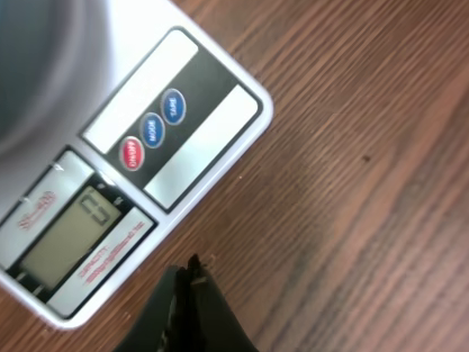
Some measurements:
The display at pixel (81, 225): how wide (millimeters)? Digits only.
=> 21
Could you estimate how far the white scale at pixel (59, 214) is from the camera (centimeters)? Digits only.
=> 17
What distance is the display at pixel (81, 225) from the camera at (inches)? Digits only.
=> 7
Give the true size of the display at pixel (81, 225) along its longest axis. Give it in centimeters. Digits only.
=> 5
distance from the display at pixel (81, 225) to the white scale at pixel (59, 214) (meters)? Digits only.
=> 0.01
